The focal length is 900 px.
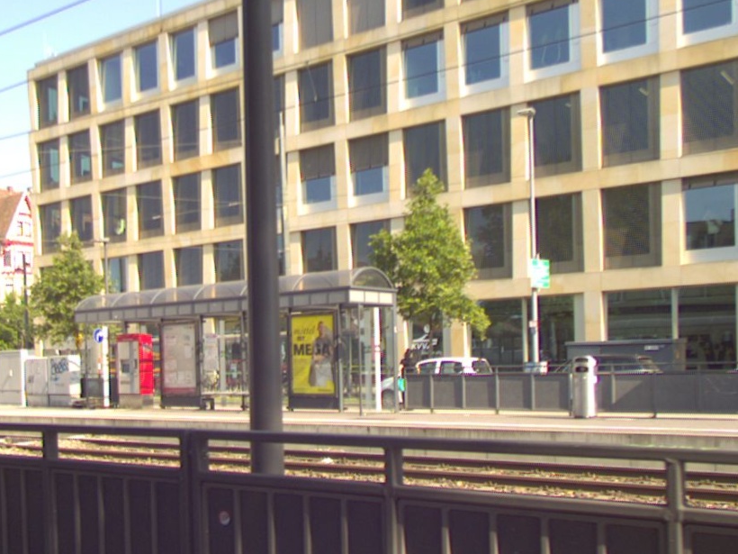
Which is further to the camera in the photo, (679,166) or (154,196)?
(154,196)

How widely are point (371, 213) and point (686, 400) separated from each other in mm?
25184

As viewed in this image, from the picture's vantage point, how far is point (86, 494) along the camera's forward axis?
724cm

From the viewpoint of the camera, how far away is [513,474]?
12428mm

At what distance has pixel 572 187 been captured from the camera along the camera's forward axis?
36.5m

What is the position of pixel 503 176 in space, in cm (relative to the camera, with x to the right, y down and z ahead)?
(515, -382, 3829)

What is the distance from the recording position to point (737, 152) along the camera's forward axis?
33.8 meters

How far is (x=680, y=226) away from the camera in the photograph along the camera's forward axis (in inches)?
1367

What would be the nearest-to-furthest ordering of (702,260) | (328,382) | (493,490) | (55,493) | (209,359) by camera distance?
(55,493) < (493,490) < (328,382) < (209,359) < (702,260)

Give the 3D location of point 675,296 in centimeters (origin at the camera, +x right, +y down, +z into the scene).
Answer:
(1058, 82, 3470)

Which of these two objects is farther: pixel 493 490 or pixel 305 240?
pixel 305 240

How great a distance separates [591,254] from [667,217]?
9.07 ft

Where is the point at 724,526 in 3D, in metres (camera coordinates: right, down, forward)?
(3.06, 2.14, 8.44)

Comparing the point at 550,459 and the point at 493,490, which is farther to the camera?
the point at 550,459

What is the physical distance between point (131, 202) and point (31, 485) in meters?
42.3

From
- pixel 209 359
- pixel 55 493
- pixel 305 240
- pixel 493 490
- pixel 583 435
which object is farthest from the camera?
pixel 305 240

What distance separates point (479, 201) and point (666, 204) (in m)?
6.94

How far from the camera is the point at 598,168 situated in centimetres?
3620

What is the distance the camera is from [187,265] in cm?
4643

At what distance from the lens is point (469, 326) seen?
31.3 m

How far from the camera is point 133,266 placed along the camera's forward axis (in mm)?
48250

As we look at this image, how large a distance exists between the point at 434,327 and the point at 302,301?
1408cm

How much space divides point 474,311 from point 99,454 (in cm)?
1881
